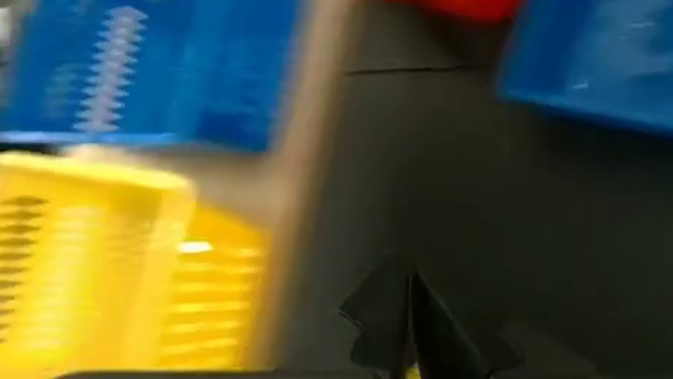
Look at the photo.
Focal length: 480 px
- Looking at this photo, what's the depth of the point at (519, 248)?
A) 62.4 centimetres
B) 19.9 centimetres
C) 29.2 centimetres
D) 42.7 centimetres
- C
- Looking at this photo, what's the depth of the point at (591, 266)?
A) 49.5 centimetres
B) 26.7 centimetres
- B
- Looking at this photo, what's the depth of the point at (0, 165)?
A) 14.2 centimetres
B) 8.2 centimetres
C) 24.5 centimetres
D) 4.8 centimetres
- C
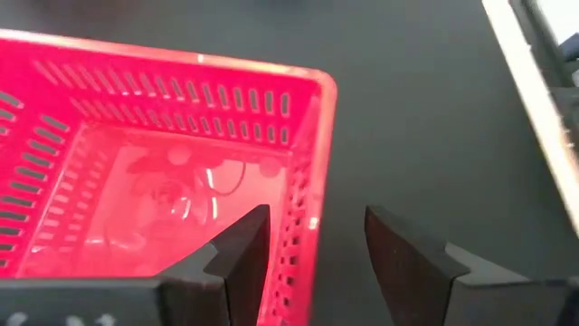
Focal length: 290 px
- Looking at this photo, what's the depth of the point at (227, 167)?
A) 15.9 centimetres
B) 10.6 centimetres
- A
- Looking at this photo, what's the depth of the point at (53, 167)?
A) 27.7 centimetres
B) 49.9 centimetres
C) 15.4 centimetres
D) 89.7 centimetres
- C
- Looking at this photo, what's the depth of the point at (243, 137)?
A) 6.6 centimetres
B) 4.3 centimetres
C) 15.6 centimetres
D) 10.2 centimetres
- C
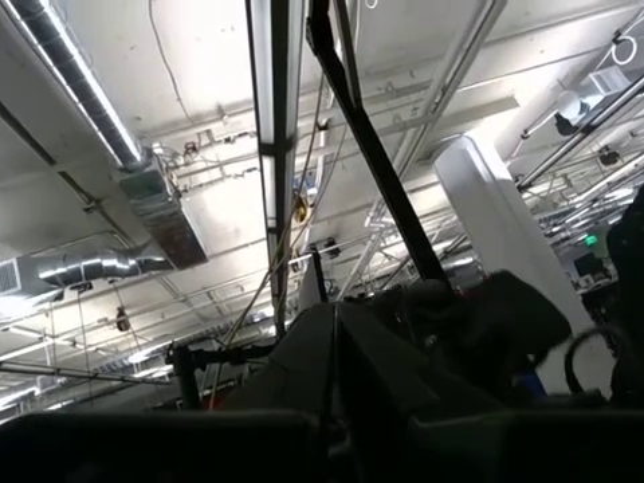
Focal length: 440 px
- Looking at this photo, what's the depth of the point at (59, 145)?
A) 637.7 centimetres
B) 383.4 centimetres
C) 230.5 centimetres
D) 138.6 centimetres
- C
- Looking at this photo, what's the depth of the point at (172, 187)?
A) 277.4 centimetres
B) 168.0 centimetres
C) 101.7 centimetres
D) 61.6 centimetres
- A
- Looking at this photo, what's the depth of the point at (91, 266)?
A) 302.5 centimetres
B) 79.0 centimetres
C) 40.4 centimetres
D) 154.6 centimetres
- A
